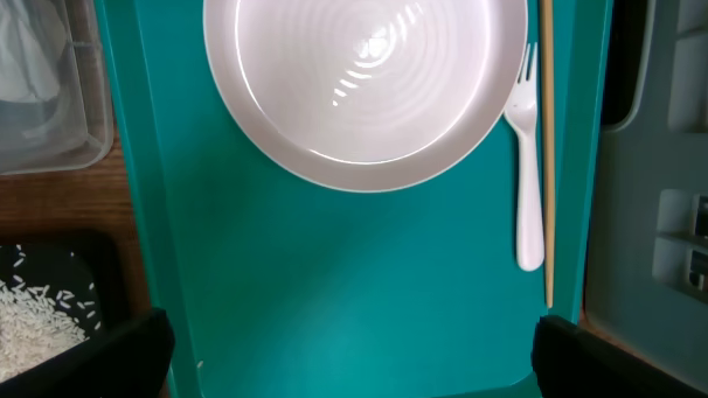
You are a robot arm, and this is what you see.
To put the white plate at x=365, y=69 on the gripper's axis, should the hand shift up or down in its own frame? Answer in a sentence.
Shift up.
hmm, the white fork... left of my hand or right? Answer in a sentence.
The answer is right.
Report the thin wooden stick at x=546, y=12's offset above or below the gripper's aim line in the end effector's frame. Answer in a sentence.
The gripper should go 7.1 centimeters up.
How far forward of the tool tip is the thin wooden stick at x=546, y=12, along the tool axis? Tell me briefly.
The thin wooden stick at x=546, y=12: 19.6 centimeters.
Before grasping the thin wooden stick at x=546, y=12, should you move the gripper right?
yep
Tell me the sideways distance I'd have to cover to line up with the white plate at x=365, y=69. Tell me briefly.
0.7 centimeters right.
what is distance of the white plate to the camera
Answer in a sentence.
I'd estimate 23.6 centimeters.
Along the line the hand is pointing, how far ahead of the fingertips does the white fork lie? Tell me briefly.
Estimated 17.9 centimeters.
